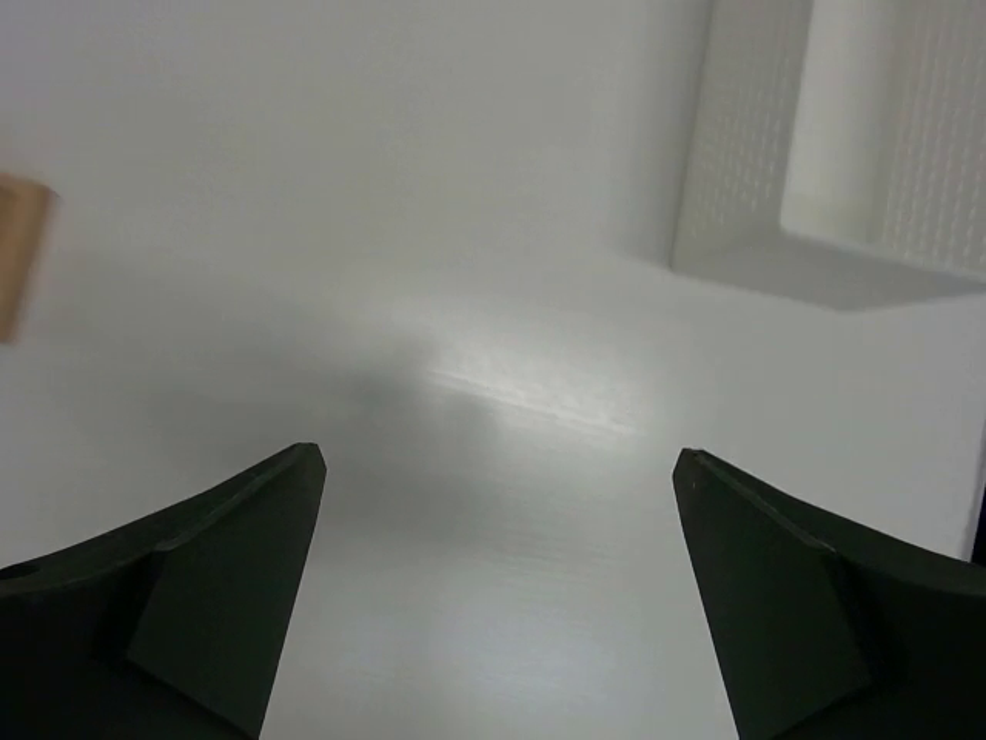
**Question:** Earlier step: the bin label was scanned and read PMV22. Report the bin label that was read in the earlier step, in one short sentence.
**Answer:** The bin label read PMV22.

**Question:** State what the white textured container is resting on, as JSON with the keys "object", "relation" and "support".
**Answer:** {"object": "white textured container", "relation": "on", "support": "white surface"}

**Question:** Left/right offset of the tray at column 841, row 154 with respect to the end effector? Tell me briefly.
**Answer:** My estimate is 201 mm to the right.

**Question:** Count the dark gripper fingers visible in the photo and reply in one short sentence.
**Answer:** There are two dark gripper fingers.

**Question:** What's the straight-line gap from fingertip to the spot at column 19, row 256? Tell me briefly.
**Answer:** The spot at column 19, row 256 is 263 mm away.

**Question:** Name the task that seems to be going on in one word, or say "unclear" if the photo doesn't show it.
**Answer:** Unclear

